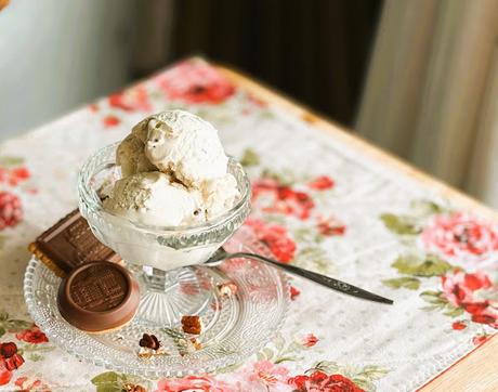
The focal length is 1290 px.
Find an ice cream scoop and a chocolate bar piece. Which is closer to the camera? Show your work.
Ice cream scoop: pixel (154, 200), depth ≈ 73.3 cm
Chocolate bar piece: pixel (70, 245), depth ≈ 81.5 cm
Compare the depths: 73.3 < 81.5
Closer: ice cream scoop
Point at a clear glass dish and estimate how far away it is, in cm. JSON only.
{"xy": [219, 317], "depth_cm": 80.0}
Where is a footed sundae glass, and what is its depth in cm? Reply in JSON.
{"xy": [160, 243], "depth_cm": 73.9}
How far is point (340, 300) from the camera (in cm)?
82.9
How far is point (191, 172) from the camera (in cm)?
74.5
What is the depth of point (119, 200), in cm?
74.3
